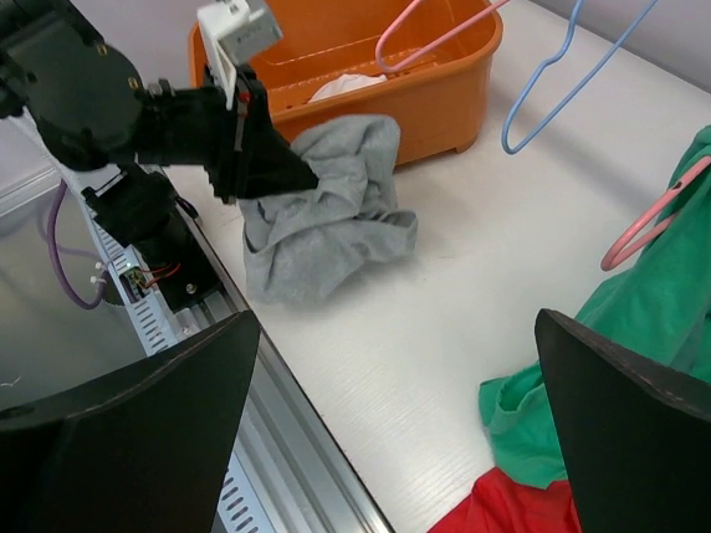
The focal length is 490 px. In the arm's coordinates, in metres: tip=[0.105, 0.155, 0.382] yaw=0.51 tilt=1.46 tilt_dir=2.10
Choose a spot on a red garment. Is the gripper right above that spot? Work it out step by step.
Red garment: pixel (506, 518)
Where the gripper would land: (442, 497)
Error right in the picture ~ 0.057 m
Error up in the picture ~ -0.021 m
Picture right, in the arm's axes = (cos(yaw), sin(yaw)) = (cos(0.51), sin(0.51)) = (0.873, 0.488)
Picture up, in the arm's axes = (-sin(yaw), cos(yaw)) = (-0.488, 0.873)
Move = error right * picture right + error up * picture up = 0.057 * (0.873, 0.488) + (-0.021) * (-0.488, 0.873) = (0.060, 0.009) m
Goal = tip + move = (0.105, 0.155) + (0.060, 0.009) = (0.165, 0.164) m
Length of the move = sqrt(0.060**2 + 0.009**2) = 0.061 m
Lined up (within 0.02 m)? 0.061 >= 0.02, so no
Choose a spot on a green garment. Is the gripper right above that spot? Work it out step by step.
Green garment: pixel (673, 308)
Where the gripper would land: (442, 497)
Error right in the picture ~ 0.141 m
Error up in the picture ~ 0.060 m
Picture right, in the arm's axes = (cos(yaw), sin(yaw)) = (cos(0.51), sin(0.51)) = (0.873, 0.488)
Picture up, in the arm's axes = (-sin(yaw), cos(yaw)) = (-0.488, 0.873)
Move = error right * picture right + error up * picture up = 0.141 * (0.873, 0.488) + 0.060 * (-0.488, 0.873) = (0.094, 0.121) m
Goal = tip + move = (0.105, 0.155) + (0.094, 0.121) = (0.199, 0.276) m
Length of the move = sqrt(0.094**2 + 0.121**2) = 0.153 m
Lined up (within 0.02 m)? 0.153 >= 0.02, so no
